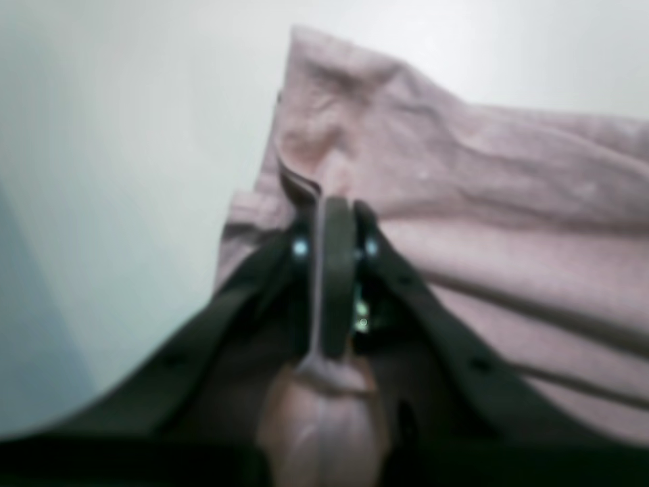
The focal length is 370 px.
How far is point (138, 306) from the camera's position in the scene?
0.151 meters

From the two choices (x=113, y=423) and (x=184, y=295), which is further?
(x=184, y=295)

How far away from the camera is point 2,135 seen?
0.522 feet

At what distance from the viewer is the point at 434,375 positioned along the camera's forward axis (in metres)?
0.066

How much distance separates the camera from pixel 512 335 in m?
0.138

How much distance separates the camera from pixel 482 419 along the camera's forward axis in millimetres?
53

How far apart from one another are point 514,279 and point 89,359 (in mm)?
174

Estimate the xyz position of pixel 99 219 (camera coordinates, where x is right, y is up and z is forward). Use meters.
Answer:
(-0.094, 0.010, 0.153)

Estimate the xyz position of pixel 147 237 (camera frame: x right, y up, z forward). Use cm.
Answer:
(-7.2, 0.2, 15.0)

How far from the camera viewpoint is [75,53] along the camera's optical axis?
0.153 meters

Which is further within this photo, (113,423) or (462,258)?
(462,258)

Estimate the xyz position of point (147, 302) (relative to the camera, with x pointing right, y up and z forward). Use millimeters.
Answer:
(-73, -24, 150)

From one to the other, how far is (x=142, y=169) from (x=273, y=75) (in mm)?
66

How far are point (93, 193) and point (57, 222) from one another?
0.021 m

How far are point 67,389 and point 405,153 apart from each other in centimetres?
17.1

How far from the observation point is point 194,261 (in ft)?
0.486

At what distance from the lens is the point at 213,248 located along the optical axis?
0.148 m

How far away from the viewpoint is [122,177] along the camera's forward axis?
0.497 ft

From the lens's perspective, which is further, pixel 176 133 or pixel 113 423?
pixel 176 133

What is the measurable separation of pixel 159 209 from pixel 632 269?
0.185m

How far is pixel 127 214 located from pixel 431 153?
0.124 metres
